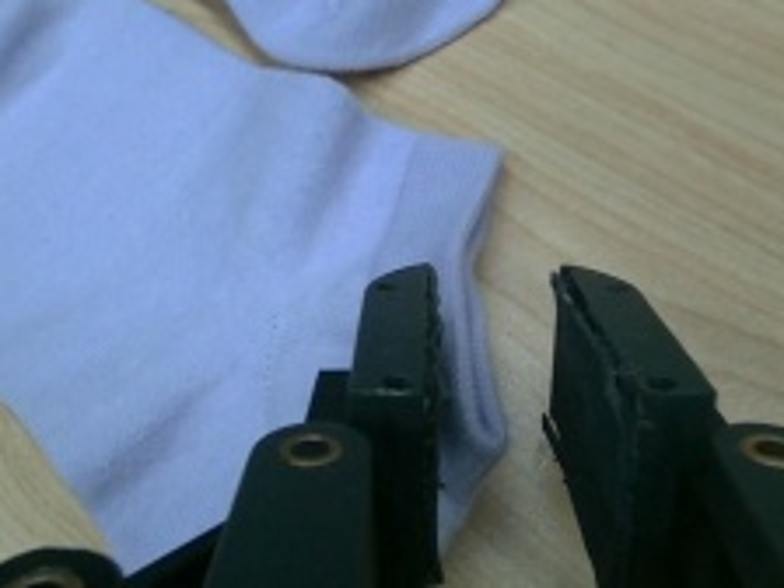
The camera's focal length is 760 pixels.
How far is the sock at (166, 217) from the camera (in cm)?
15.0
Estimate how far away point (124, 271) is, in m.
0.131
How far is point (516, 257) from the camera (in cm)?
13.6
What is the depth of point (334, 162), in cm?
13.3
